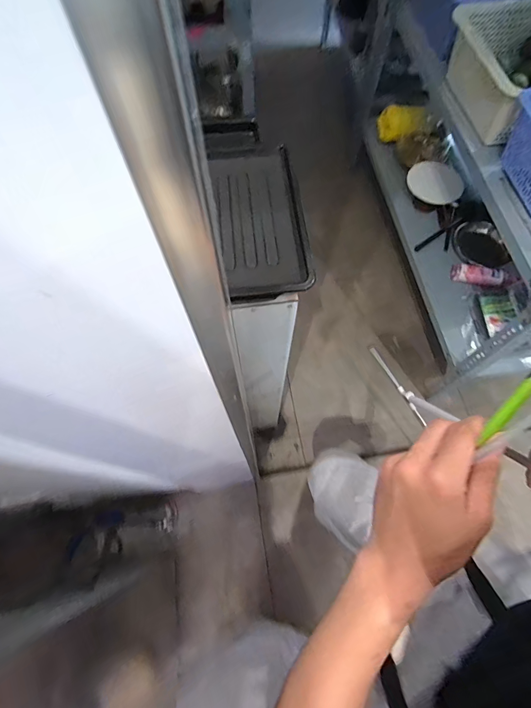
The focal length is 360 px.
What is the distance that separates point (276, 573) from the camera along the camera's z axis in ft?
3.413

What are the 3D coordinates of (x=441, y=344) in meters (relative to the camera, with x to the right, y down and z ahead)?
(0.552, -0.031, 1.117)

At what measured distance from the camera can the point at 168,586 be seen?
1.004 meters

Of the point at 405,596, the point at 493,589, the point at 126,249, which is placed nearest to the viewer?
the point at 405,596

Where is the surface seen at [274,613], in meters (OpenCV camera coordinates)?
(0.025, 0.719, 0.990)

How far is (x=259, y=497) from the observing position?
1.128 meters

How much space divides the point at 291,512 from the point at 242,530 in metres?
0.157

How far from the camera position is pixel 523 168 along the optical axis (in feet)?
2.588

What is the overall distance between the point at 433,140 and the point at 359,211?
0.386 meters

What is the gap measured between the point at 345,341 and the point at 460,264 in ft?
1.469

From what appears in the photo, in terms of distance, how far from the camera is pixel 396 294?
1386 mm

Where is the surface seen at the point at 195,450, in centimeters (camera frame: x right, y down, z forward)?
(-22.4, 31.0, 114.6)

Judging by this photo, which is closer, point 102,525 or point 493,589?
point 493,589

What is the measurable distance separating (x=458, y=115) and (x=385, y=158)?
1.406 ft

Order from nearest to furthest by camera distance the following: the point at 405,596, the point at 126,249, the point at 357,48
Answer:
the point at 405,596 → the point at 126,249 → the point at 357,48

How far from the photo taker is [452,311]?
3.673 feet

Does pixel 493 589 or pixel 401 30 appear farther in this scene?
pixel 401 30

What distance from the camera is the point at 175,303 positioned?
1.072 metres

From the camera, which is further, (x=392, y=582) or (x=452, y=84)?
(x=452, y=84)

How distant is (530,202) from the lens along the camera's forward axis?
791mm

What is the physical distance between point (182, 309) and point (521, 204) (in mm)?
909

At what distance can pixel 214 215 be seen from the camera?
1.766 feet

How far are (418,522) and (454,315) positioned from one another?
100.5cm
